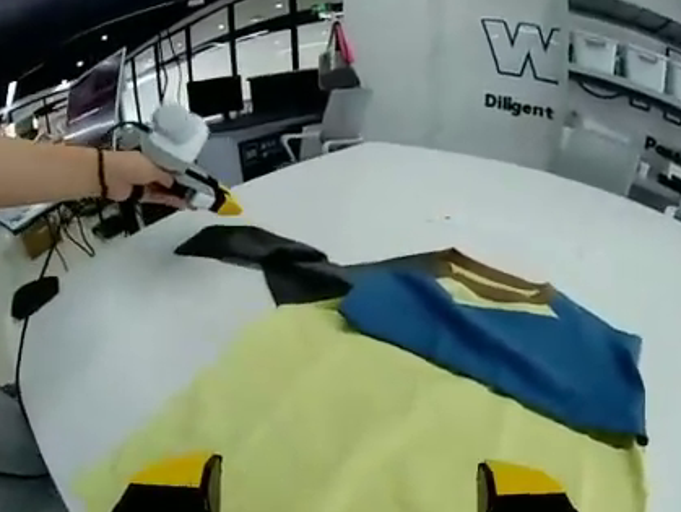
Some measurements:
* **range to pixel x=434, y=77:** 2354mm
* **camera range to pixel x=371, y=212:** 558mm
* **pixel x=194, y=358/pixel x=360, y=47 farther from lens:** pixel x=360, y=47
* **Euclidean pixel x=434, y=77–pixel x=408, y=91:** 244mm
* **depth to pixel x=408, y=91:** 2477mm
